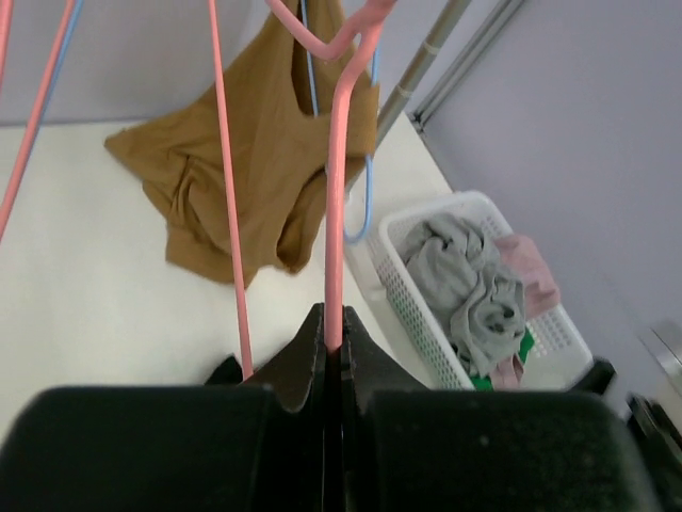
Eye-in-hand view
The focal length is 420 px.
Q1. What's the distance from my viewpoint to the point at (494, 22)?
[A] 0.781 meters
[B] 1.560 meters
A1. [A]

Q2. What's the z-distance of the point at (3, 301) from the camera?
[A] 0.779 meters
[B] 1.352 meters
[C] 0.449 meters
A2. [C]

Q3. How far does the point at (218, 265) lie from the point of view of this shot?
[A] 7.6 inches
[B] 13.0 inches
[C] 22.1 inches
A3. [C]

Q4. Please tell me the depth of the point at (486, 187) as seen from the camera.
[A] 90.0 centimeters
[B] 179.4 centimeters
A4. [A]

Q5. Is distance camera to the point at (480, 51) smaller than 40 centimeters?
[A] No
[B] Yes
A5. [A]

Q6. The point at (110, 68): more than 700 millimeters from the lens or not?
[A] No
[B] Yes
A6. [A]

